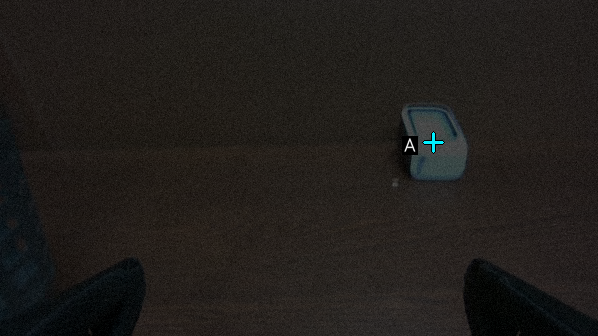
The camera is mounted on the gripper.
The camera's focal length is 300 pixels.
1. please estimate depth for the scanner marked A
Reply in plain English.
The camera sees the scanner marked A at a depth of 48.4 cm.
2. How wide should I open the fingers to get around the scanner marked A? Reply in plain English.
The scanner marked A is approximately 11.1 cm in width.
